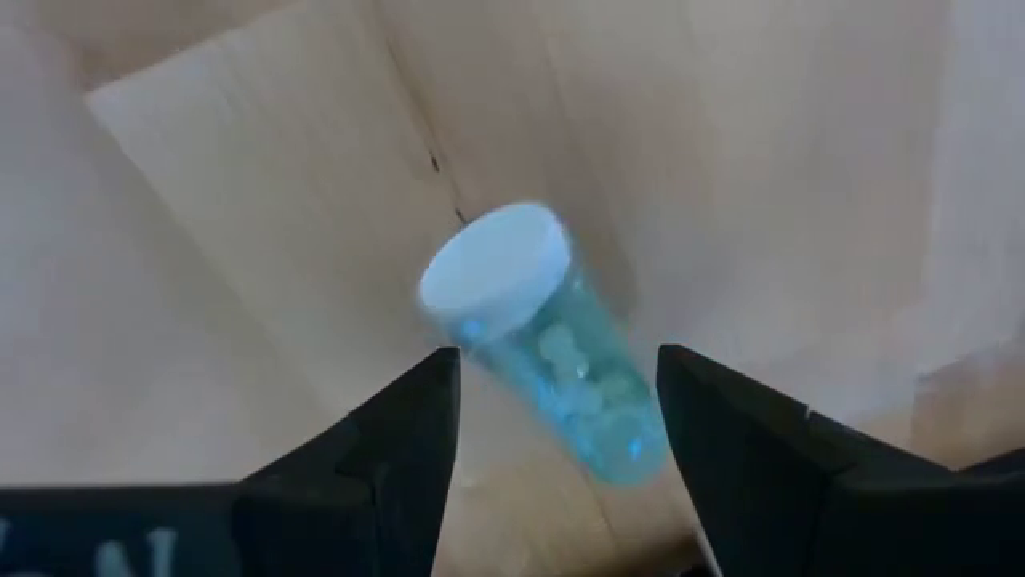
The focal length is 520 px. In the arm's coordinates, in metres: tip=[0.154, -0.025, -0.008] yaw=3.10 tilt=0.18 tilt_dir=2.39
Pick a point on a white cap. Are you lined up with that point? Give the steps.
White cap: pixel (465, 287)
Where the gripper would land: (558, 352)
Error right in the picture: about -0.020 m
Error up in the picture: about 0.020 m
Picture right, in the arm's axes = (cos(yaw), sin(yaw)) = (cos(3.10), sin(3.10)) = (-0.999, 0.042)
Picture up, in the arm's axes = (-sin(yaw), cos(yaw)) = (-0.042, -0.999)
Move = error right * picture right + error up * picture up = -0.020 * (-0.999, 0.042) + 0.020 * (-0.042, -0.999) = (0.019, -0.021) m
Goal = tip + move = (0.154, -0.025) + (0.019, -0.021) = (0.173, -0.046) m
Length of the move = sqrt(0.019^2 + (-0.021)^2) = 0.028 m
Lined up (within 0.02 m)? 0.028 >= 0.02, so no
